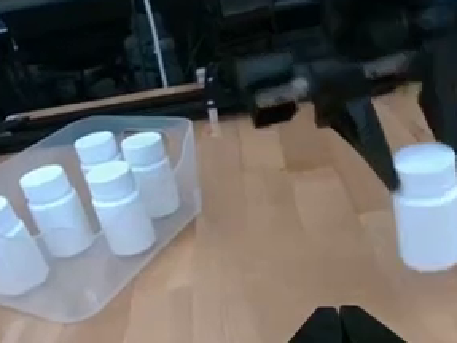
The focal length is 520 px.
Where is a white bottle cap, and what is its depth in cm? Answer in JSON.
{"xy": [112, 181], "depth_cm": 39.3}
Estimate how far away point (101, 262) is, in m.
0.37
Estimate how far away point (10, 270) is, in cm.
38.7
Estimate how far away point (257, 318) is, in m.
0.35
